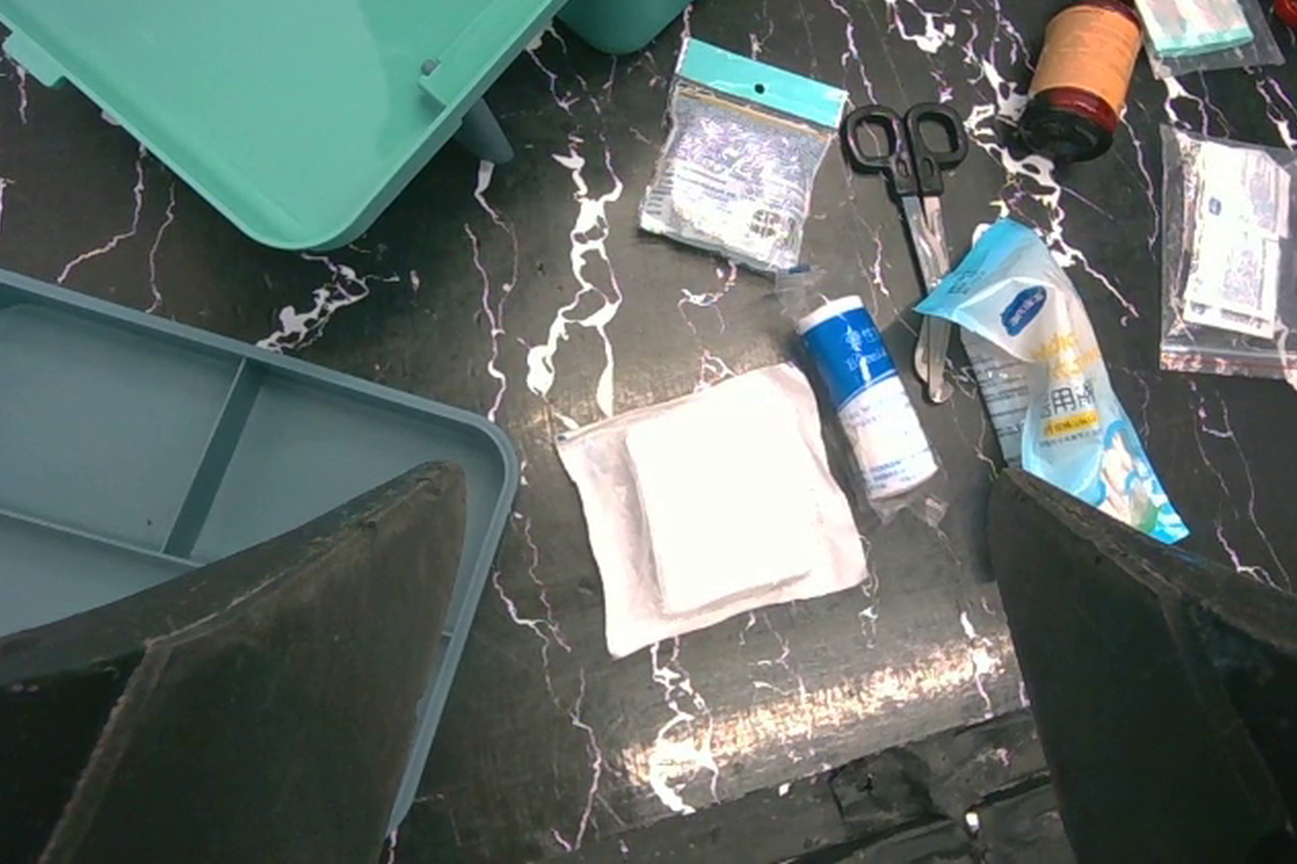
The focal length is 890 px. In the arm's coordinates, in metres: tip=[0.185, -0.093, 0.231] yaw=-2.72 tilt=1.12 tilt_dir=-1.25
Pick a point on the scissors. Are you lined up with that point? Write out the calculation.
Scissors: pixel (889, 146)
Spot straight below the gripper: (619, 548)
Error right in the picture ≈ 0.122 m
Error up in the picture ≈ 0.190 m
Picture right, in the arm's axes = (cos(yaw), sin(yaw)) = (cos(-2.72), sin(-2.72)) = (-0.912, -0.409)
Picture up, in the arm's axes = (-sin(yaw), cos(yaw)) = (0.409, -0.912)
Move = error right × picture right + error up × picture up = 0.122 × (-0.912, -0.409) + 0.190 × (0.409, -0.912) = (-0.034, -0.223) m
Goal = tip + move = (0.185, -0.093) + (-0.034, -0.223) = (0.151, -0.316) m
Length of the move = √((-0.034)² + (-0.223)²) = 0.226 m
Lined up (within 0.02 m)? 0.226 ≥ 0.02, so no
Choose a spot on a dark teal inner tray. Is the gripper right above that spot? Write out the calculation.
Dark teal inner tray: pixel (115, 444)
Spot straight below the gripper: (619, 548)
Error right in the picture ≈ -0.189 m
Error up in the picture ≈ 0.035 m
Picture right, in the arm's axes = (cos(yaw), sin(yaw)) = (cos(-2.72), sin(-2.72)) = (-0.912, -0.409)
Picture up, in the arm's axes = (-sin(yaw), cos(yaw)) = (0.409, -0.912)
Move = error right × picture right + error up × picture up = -0.189 × (-0.912, -0.409) + 0.035 × (0.409, -0.912) = (0.187, 0.045) m
Goal = tip + move = (0.185, -0.093) + (0.187, 0.045) = (0.372, -0.048) m
Length of the move = √(0.187² + 0.045²) = 0.192 m
Lined up (within 0.02 m)? 0.192 ≥ 0.02, so no
